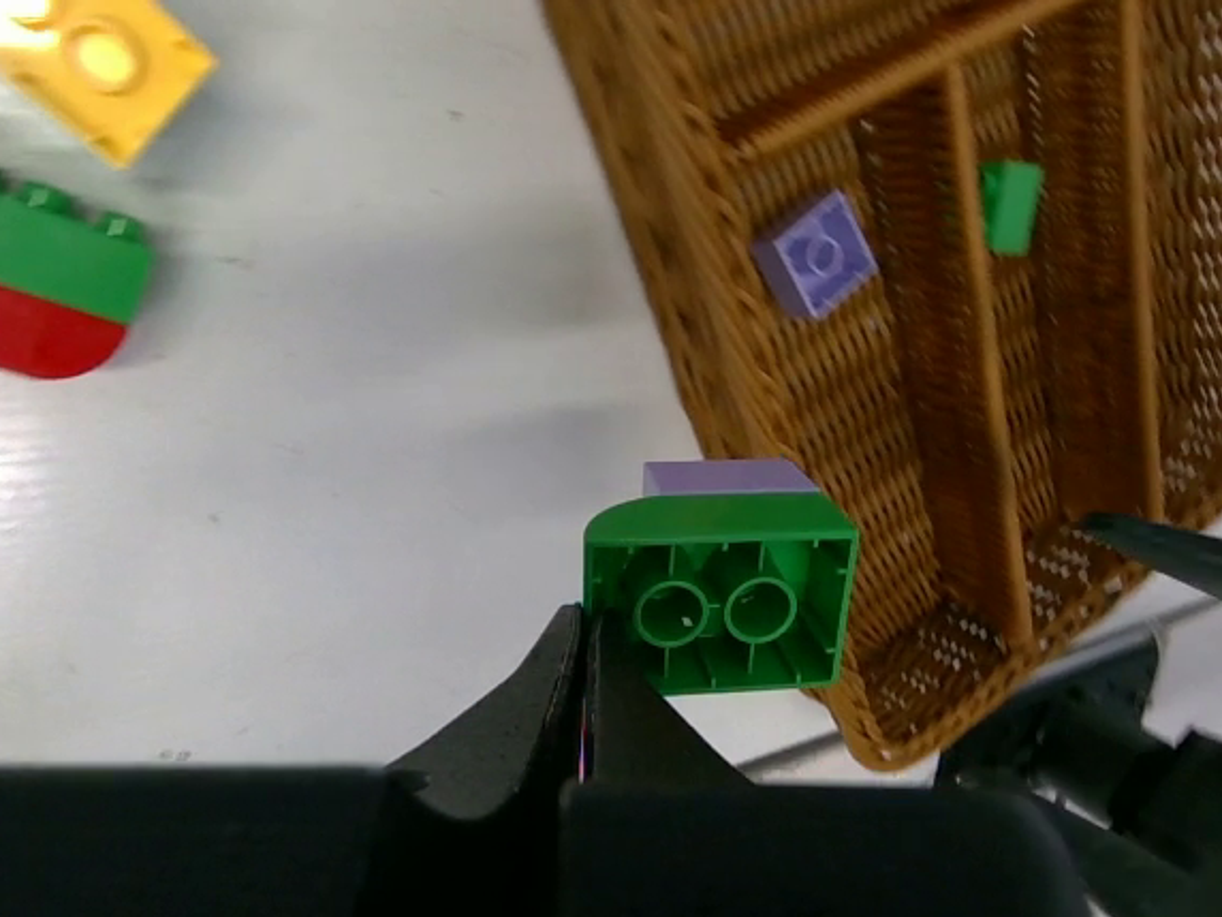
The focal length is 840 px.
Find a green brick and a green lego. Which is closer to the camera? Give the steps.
Green brick: at (39, 251), depth ≈ 18.8 cm
Green lego: at (733, 586), depth ≈ 14.4 cm
Compare the depths: 14.4 < 18.8
Closer: green lego
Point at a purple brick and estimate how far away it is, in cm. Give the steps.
Position in the image: (812, 257)
Edge pixels: (793, 218), (844, 299)
Apparent span = sqrt((844 - 793)^2 + (299 - 218)^2) = 96 px
True span ≈ 3.5 cm
Depth = focal length * true span / apparent span = 840 * 3.5 / 96 = 30.6 cm
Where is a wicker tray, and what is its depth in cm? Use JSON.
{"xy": [983, 400], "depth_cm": 31.8}
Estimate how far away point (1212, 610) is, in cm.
58.5
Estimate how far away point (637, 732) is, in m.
0.090
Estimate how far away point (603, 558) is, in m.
0.140
